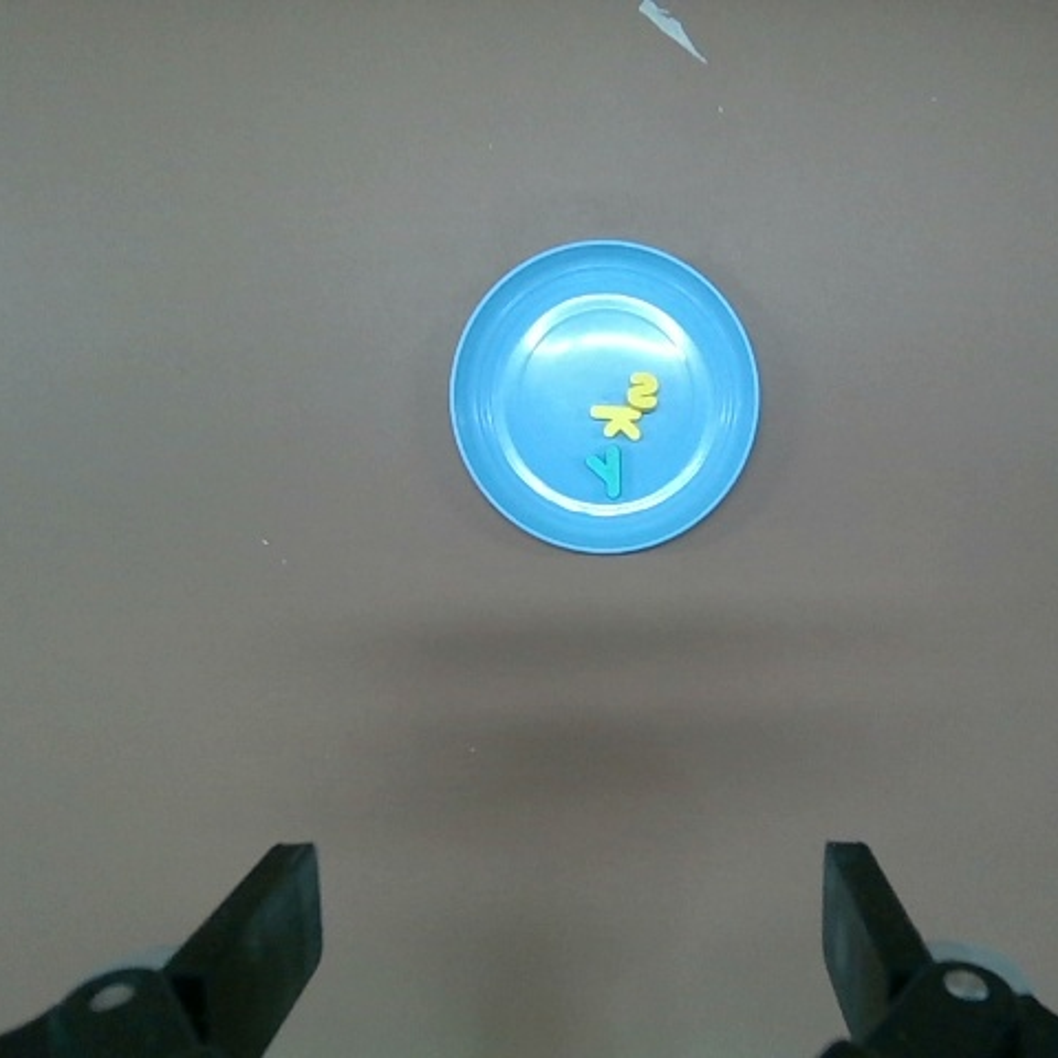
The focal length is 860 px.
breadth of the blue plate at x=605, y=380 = 197 millimeters
